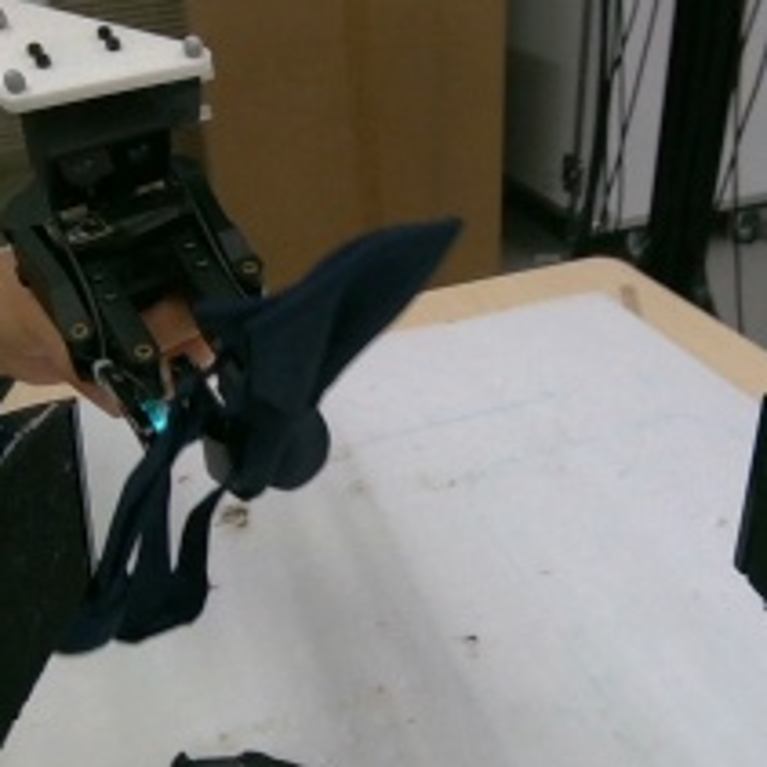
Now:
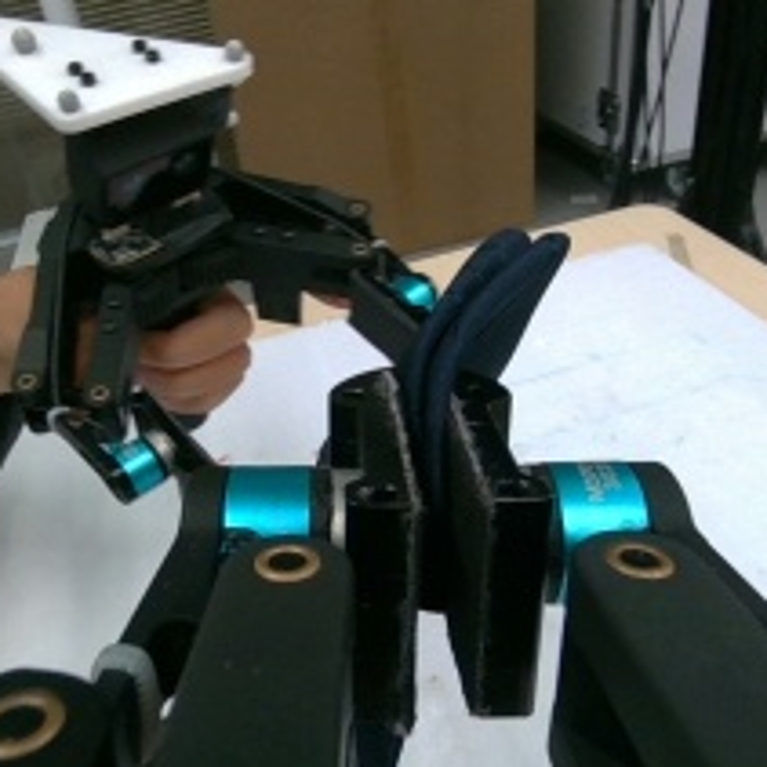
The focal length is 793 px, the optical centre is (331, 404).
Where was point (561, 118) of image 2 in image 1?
[528, 180]
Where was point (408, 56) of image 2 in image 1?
[382, 113]
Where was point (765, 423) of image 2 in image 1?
[704, 459]
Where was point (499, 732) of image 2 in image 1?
[440, 740]
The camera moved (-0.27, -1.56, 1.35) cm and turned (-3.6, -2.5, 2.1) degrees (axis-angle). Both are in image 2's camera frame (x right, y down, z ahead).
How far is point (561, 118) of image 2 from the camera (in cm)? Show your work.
Match in image 1: (528, 180)
Lens distortion: small
With the camera's turn undone = (528, 180) rotated by (3.6, 2.5, -2.1) degrees = (560, 114)
Shift in y = 114 - 118 = -4 px, too small to triangulate
Depth by eye ≈ 235.4 cm
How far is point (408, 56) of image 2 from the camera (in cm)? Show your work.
Match in image 1: (382, 113)
Lens distortion: small
With the camera's turn undone = (382, 113) rotated by (3.6, 2.5, -2.1) degrees = (407, 52)
Shift in y = 52 - 56 = -4 px, too small to triangulate
Depth by eye ≈ 187.2 cm
